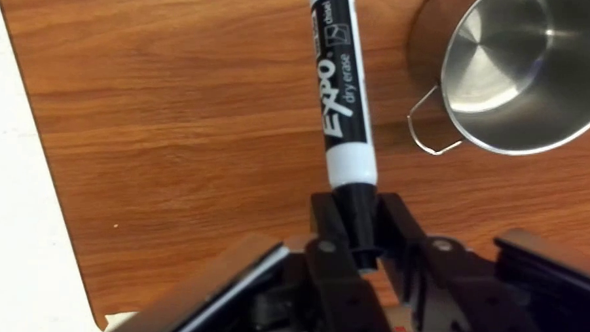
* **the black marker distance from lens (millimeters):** 164
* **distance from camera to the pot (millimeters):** 266
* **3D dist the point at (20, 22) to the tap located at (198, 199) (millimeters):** Tap not found.
